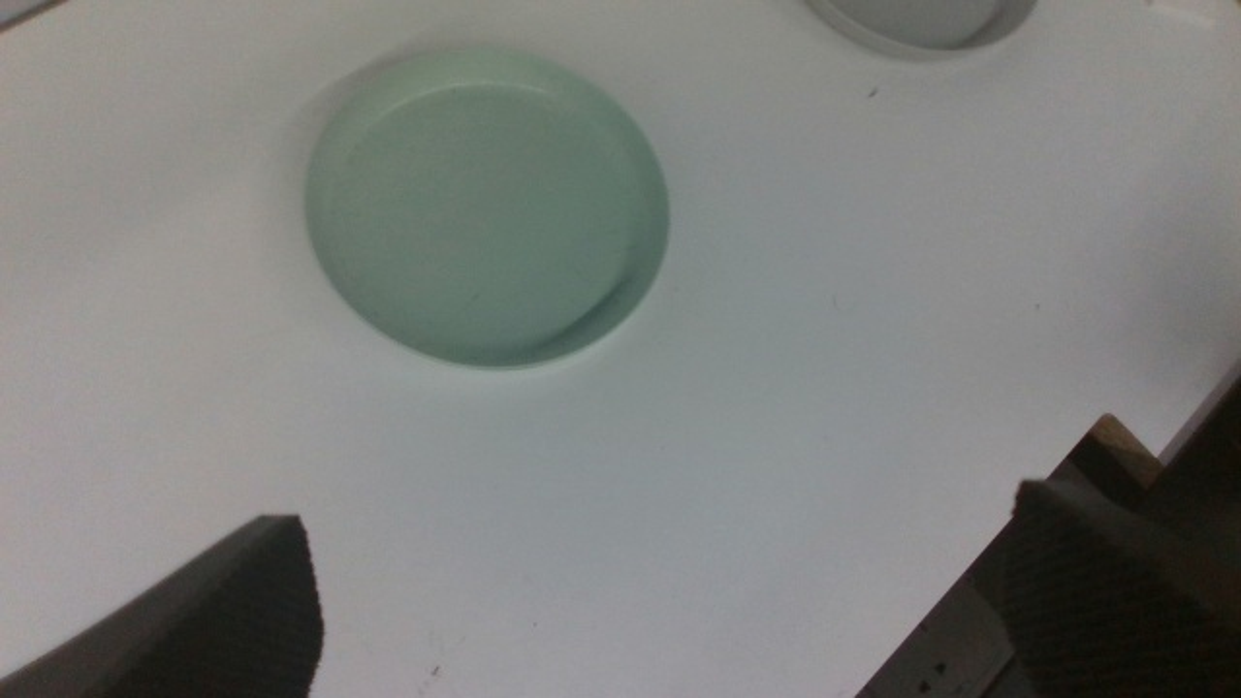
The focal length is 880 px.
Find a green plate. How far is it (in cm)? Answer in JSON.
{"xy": [489, 192], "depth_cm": 47.8}
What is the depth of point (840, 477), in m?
0.459
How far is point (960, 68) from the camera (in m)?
0.565
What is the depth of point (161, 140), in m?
0.462
